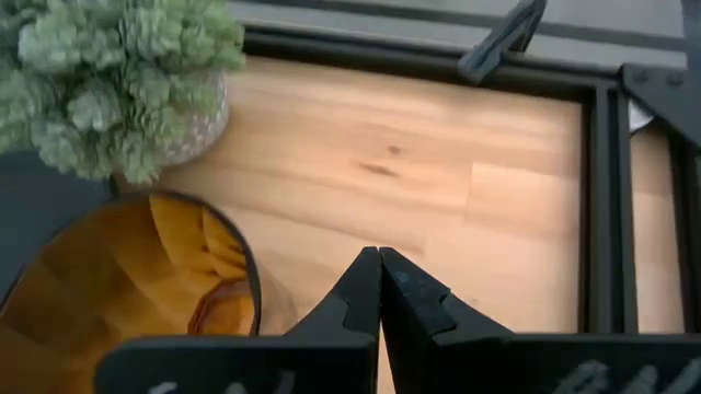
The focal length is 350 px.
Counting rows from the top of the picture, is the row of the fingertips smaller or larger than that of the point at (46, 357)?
smaller
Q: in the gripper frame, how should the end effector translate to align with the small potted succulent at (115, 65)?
122 mm to the left and 57 mm up
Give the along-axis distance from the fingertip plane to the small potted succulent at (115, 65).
approx. 82 mm
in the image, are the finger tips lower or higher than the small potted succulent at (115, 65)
lower
